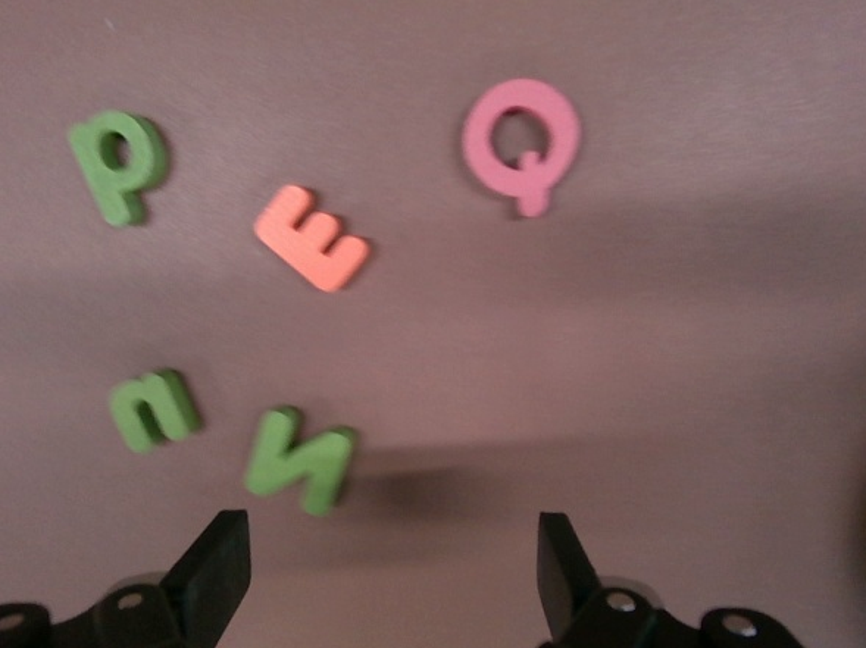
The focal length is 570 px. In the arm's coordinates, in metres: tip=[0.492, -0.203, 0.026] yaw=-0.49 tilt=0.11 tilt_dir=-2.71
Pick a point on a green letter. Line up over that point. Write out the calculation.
Green letter: at (118, 182)
Where the gripper would land: (405, 493)
Offset right in the picture ≈ -0.086 m
Offset up in the picture ≈ 0.108 m
Picture right, in the arm's axes = (cos(yaw), sin(yaw)) = (cos(-0.49), sin(-0.49)) = (0.882, -0.471)
Picture up, in the arm's axes = (-sin(yaw), cos(yaw)) = (0.471, 0.882)
Move = offset right × picture right + offset up × picture up = -0.086 × (0.882, -0.471) + 0.108 × (0.471, 0.882) = (-0.025, 0.136) m
Target = tip + move = (0.492, -0.203) + (-0.025, 0.136) = (0.467, -0.067) m
Length of the move = √((-0.025)² + 0.136²) = 0.138 m
Lined up to begin with (within 0.02 m)? 0.138 ≥ 0.02, so no
